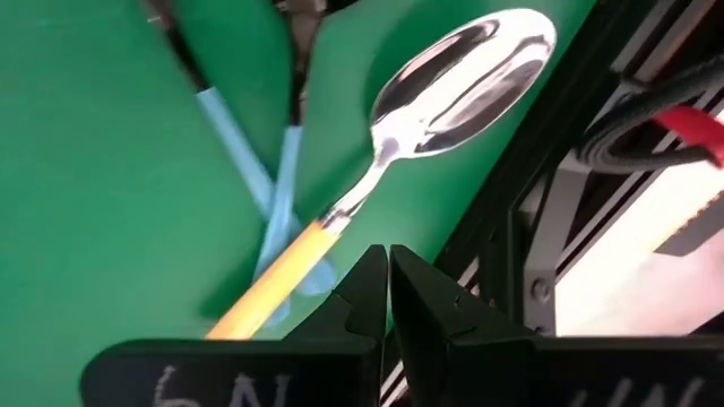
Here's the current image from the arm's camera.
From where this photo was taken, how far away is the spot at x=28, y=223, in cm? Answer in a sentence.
Along the camera's viewing axis, the spot at x=28, y=223 is 12.2 cm out.
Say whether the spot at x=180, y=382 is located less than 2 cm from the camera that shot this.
No
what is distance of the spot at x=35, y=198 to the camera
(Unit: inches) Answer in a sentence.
The camera sees the spot at x=35, y=198 at a depth of 4.6 in.
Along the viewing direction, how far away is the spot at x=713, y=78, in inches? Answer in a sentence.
In this image, the depth of the spot at x=713, y=78 is roughly 4.4 in.
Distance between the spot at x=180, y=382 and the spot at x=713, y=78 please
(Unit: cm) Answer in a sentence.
The segment joining the spot at x=180, y=382 and the spot at x=713, y=78 has a length of 15.6 cm.
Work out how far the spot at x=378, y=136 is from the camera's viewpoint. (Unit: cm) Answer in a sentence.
The spot at x=378, y=136 lies at roughly 12.7 cm from the camera.
